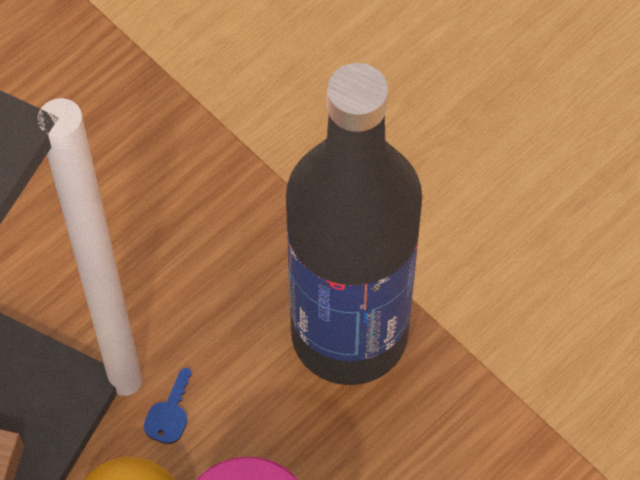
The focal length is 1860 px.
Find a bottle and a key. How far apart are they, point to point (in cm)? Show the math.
Bottle: at (352, 238), depth ≈ 100.5 cm
Key: at (169, 413), depth ≈ 116.8 cm
Gap across the image ≈ 15.7 cm
Depth gap = 116.8 - 100.5 = 16.3 cm
Straight-line distance = √(gap across the image² + depth gap²) = √(15.7² + 16.3²) = 22.6 cm
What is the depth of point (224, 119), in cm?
216.3
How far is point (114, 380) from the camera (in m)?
1.16
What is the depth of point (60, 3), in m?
1.31
